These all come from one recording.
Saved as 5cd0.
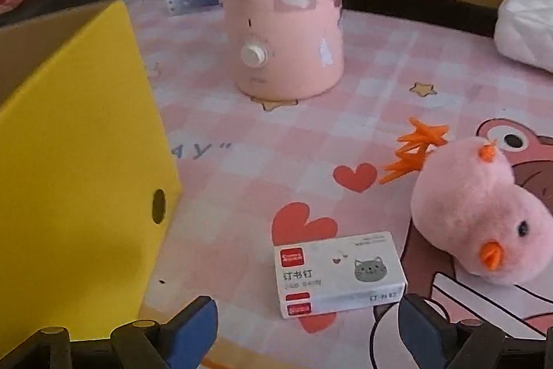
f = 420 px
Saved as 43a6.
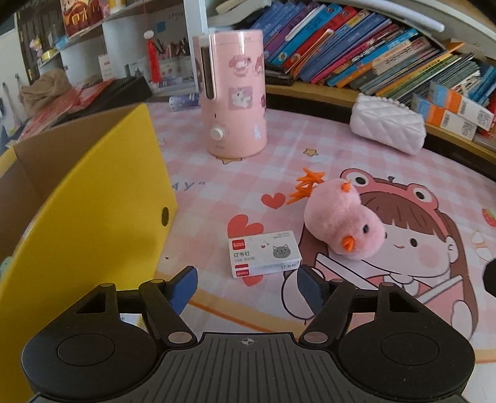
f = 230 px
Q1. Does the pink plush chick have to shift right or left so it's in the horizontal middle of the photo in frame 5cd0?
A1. left

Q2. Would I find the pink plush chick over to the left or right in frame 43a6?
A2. right

